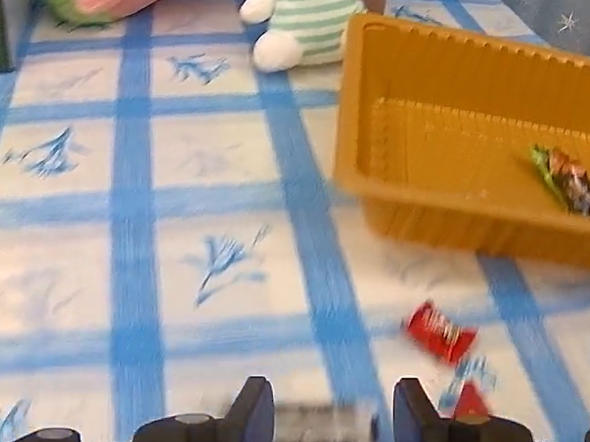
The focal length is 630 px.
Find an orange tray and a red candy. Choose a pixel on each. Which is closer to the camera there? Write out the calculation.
Orange tray: at (444, 114), depth ≈ 51.8 cm
Red candy: at (430, 327), depth ≈ 35.0 cm
Comparison: 35.0 < 51.8
Closer to the camera: red candy
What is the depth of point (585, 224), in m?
0.36
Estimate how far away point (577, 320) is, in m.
0.39
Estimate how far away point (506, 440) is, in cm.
9.2
